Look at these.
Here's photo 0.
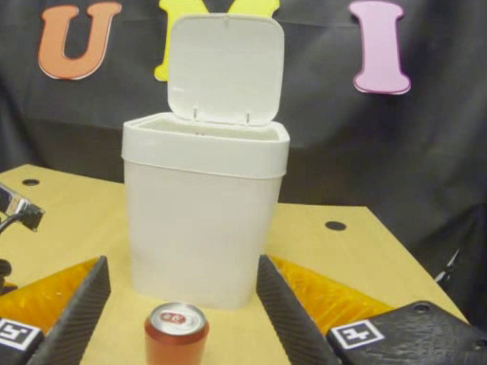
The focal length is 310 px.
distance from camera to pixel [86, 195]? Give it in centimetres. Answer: 74.3 centimeters
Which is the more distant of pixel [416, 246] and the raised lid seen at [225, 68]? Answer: pixel [416, 246]
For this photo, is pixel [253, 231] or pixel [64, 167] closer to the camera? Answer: pixel [253, 231]
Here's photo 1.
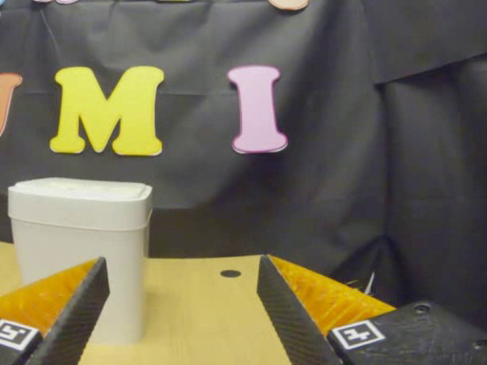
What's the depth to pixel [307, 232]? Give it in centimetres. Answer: 97.1 centimeters
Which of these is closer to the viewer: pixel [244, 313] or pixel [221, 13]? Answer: pixel [244, 313]
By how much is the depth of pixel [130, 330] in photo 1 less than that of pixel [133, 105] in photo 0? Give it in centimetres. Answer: 43.8 centimeters
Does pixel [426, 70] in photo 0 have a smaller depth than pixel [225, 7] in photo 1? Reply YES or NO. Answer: YES
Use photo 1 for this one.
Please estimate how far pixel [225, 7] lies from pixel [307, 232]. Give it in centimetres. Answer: 90.2 centimeters
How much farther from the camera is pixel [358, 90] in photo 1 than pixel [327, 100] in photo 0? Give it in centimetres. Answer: 13.7 centimeters
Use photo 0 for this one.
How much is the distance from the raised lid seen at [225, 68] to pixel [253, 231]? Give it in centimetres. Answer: 30.3 centimeters
